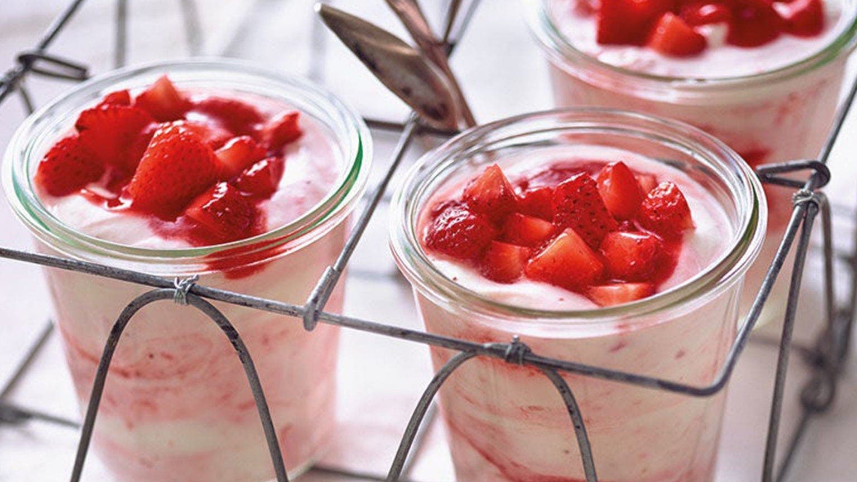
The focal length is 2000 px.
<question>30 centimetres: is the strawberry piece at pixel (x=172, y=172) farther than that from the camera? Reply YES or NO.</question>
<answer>YES</answer>
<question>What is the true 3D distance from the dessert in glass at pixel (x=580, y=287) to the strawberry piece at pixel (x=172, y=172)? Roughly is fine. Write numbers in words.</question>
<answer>ten centimetres</answer>
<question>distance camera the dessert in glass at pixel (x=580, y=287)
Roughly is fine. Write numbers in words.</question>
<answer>forty-four centimetres</answer>
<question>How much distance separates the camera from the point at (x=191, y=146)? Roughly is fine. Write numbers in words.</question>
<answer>forty-seven centimetres</answer>
